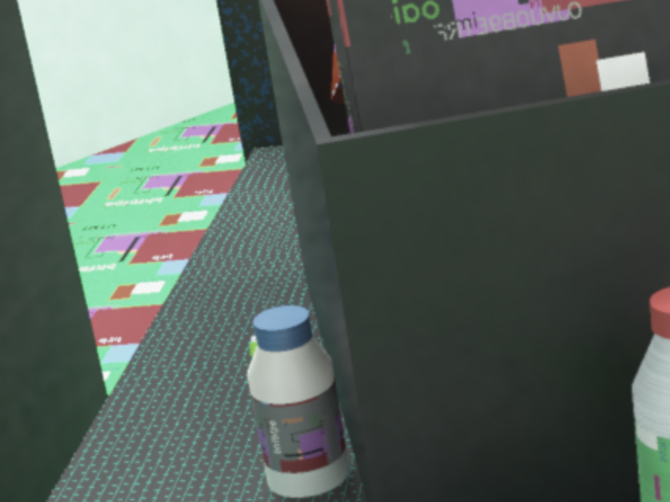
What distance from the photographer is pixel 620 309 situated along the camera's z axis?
0.71 metres

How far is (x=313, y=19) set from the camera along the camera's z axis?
1018 mm

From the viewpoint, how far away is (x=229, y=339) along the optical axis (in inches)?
39.95

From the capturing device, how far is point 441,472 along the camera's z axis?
0.73 m

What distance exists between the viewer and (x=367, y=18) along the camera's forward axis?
709 mm

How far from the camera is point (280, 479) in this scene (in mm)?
809
